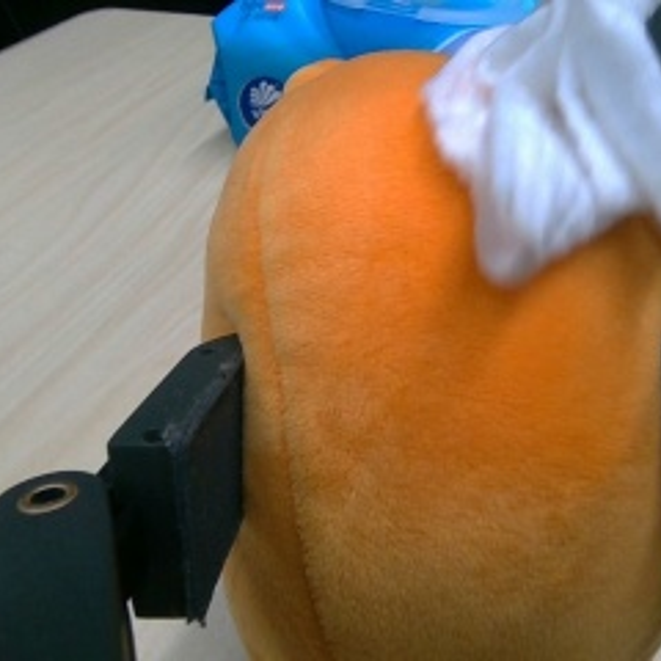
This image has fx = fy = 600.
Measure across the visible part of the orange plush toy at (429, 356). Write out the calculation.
Real size ≈ 5.7 cm
Opposite edges: (246, 356), (659, 356)
Size in pixels = 659 - 246 = 413 px
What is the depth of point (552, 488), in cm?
7.1
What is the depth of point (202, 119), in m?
0.368
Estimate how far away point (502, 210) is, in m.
0.084
